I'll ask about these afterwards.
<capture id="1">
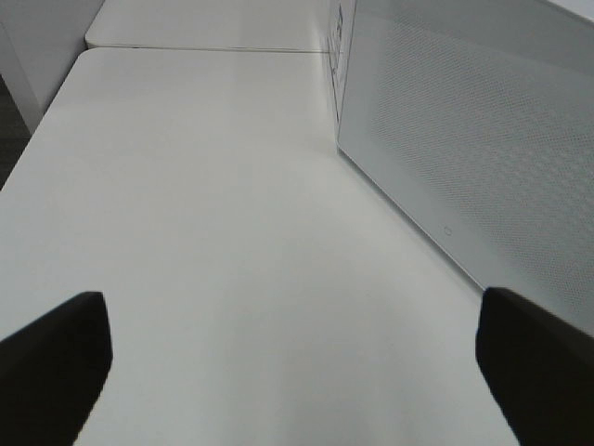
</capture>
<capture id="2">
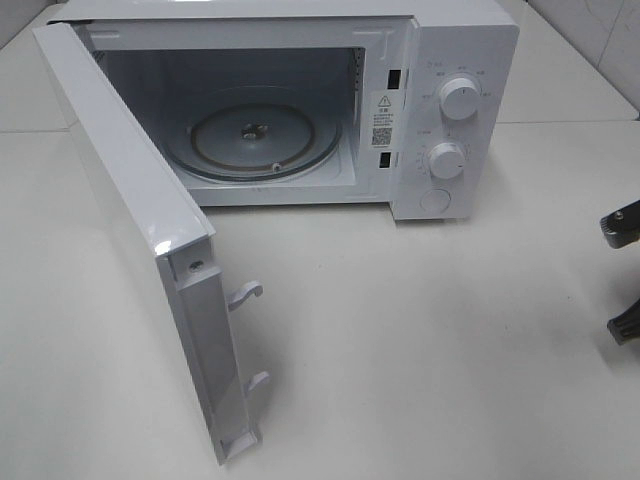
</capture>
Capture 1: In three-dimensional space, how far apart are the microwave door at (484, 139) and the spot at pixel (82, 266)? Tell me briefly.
Looks like 0.319 metres.
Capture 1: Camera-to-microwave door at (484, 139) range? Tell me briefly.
Estimated at 0.311 metres.
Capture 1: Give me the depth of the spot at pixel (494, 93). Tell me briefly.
0.290 metres.
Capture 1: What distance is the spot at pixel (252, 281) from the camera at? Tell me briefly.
It's roughly 0.365 metres from the lens.
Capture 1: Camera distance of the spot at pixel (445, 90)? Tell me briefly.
Close to 0.327 metres.
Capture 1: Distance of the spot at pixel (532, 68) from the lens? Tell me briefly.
Around 0.262 metres.
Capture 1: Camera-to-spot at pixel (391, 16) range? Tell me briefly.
The camera is 0.351 metres from the spot at pixel (391, 16).
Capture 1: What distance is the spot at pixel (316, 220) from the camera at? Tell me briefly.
0.411 metres or so.
